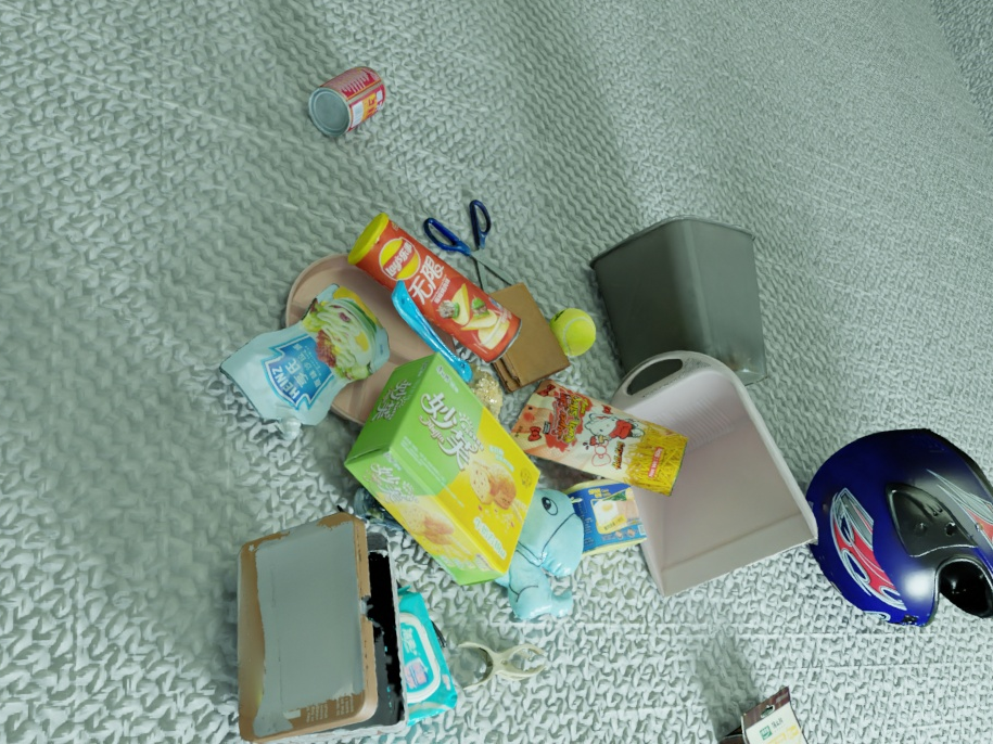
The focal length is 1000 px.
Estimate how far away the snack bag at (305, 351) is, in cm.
106.2
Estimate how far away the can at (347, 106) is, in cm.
128.7
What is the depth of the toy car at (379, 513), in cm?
107.1
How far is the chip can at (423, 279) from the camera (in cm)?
118.8
